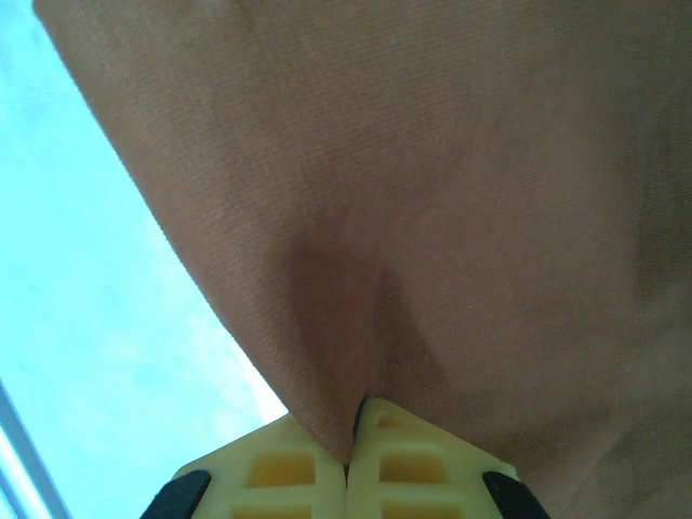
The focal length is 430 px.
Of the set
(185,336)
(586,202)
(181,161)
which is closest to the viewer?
(181,161)

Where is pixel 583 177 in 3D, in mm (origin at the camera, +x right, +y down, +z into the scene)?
(69, -25, 123)

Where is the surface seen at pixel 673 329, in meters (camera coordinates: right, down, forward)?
(0.105, 0.021, 0.135)

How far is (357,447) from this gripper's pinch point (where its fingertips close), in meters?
0.021

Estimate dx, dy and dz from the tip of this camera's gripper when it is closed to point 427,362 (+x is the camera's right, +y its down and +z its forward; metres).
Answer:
(0.024, -0.006, 0.035)

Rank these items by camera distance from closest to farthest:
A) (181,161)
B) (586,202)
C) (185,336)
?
(181,161), (586,202), (185,336)

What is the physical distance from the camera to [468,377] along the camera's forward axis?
13.1 centimetres

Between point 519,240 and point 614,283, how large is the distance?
0.115 feet

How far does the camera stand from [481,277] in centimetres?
12.7

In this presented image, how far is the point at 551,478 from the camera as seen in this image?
137 mm

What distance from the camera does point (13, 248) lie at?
0.165m

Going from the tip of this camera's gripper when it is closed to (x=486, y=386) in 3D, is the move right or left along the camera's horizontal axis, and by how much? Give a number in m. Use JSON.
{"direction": "right", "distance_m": 0.043}

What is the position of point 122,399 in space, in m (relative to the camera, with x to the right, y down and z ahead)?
(-0.094, 0.057, 0.177)

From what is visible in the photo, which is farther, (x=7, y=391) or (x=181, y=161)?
(x=7, y=391)

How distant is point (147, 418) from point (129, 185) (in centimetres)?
9.7

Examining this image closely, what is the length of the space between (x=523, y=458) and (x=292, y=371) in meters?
0.098

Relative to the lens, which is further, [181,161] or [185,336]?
[185,336]

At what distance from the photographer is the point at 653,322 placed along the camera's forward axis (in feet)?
0.440

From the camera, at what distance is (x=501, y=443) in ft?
0.441

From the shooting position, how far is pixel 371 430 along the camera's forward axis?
78 mm

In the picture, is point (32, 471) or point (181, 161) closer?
point (181, 161)

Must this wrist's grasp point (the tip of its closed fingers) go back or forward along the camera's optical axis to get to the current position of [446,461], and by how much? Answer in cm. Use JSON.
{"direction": "back", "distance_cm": 2.5}

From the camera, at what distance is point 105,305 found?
16.8cm

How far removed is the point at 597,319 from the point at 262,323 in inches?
4.33

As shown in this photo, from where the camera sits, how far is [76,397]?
179 mm

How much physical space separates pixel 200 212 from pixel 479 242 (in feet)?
0.268

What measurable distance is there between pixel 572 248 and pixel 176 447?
171 mm
